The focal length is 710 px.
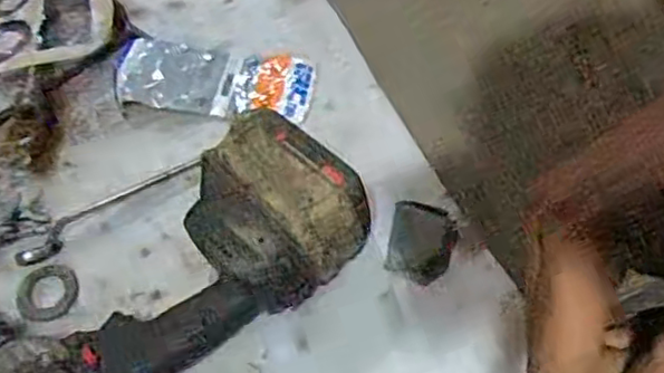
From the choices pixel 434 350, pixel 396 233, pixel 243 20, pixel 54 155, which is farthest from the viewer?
pixel 243 20

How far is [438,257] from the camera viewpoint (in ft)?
1.675

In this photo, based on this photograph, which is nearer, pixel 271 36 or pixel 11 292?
pixel 11 292

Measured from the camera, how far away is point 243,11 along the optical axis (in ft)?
2.276

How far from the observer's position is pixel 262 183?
19.01 inches

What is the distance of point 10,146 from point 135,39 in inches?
5.88

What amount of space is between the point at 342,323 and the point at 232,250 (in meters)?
0.096

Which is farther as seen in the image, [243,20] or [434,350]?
[243,20]

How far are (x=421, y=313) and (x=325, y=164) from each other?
123mm

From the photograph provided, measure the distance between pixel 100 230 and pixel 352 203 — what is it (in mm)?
216

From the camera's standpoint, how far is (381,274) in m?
0.514

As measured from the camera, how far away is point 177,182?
0.571m

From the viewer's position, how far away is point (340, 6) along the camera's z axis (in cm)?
70.7

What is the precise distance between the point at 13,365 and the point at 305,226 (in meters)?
0.206

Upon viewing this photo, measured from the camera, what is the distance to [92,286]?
534 mm

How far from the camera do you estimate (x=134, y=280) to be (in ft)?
1.761

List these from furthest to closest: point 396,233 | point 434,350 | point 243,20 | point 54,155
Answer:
1. point 243,20
2. point 54,155
3. point 396,233
4. point 434,350

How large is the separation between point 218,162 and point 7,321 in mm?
193

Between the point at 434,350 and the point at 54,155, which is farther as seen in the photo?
the point at 54,155

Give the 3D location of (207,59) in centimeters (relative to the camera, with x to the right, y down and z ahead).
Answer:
(-11.4, -11.6, 65.2)

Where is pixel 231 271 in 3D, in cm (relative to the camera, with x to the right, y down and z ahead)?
(-6.5, 5.6, 46.2)

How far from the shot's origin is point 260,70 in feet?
2.119

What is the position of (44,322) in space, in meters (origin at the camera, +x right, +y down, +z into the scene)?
(-0.209, 0.099, 0.521)
